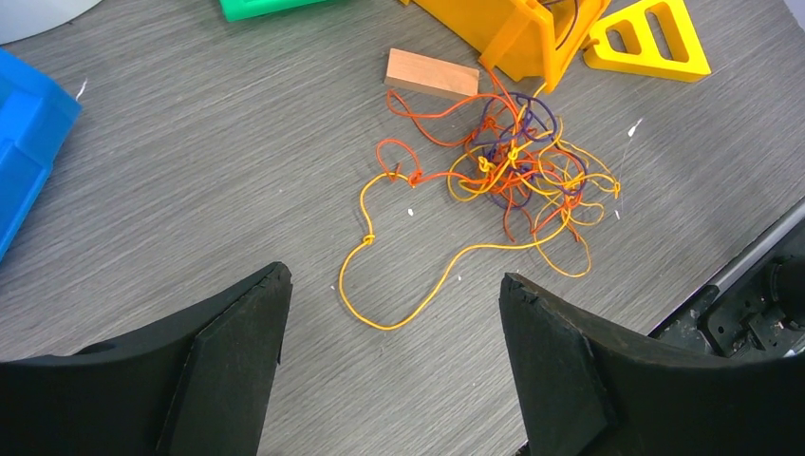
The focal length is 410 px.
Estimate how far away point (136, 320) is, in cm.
25.8
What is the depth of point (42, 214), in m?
0.256
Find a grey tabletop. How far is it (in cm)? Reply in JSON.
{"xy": [142, 190], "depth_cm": 27.2}
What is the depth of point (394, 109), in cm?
32.6
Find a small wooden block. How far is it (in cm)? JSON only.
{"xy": [432, 74], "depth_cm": 32.6}
